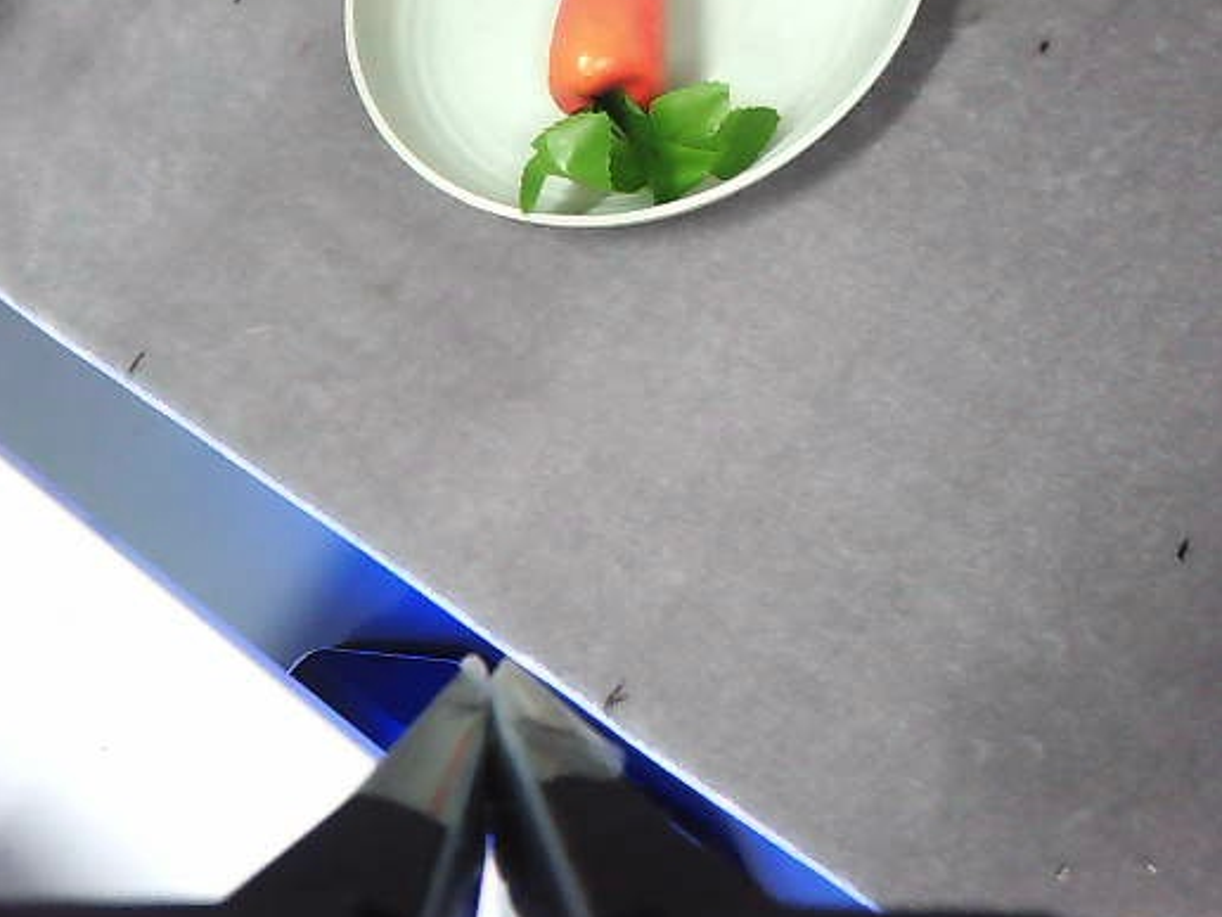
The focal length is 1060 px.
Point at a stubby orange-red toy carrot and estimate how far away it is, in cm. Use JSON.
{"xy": [612, 13], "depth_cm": 34.2}
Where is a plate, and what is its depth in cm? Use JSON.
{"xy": [792, 13], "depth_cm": 36.5}
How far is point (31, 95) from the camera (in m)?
0.448
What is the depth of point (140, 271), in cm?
41.1
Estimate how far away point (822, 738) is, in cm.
30.9
